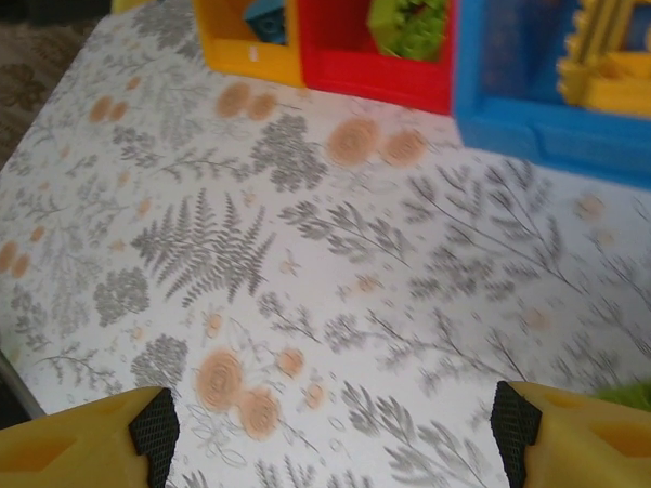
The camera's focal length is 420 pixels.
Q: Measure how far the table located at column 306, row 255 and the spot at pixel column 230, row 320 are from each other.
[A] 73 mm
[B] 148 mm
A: A
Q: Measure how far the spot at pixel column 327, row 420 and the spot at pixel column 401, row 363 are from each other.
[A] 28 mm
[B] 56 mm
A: B
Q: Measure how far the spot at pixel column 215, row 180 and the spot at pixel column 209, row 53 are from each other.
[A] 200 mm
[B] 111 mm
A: B
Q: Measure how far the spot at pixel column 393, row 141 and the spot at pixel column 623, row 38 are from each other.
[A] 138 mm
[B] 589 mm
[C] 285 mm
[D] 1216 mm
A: A
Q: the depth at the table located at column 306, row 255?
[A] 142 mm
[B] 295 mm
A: B
